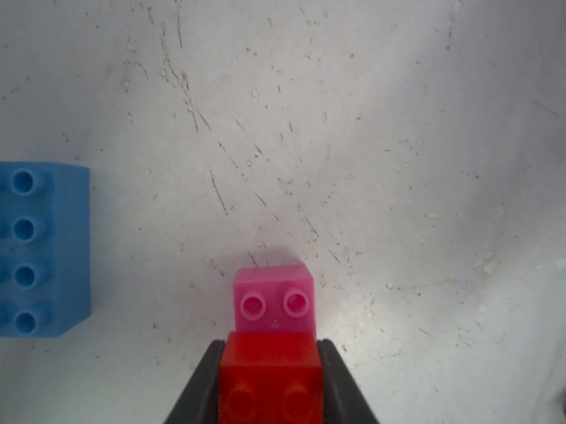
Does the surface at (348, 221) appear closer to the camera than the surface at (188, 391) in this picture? no
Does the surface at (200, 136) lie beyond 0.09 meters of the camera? yes
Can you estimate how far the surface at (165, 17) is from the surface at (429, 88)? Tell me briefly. About 0.121 meters, straight-line.
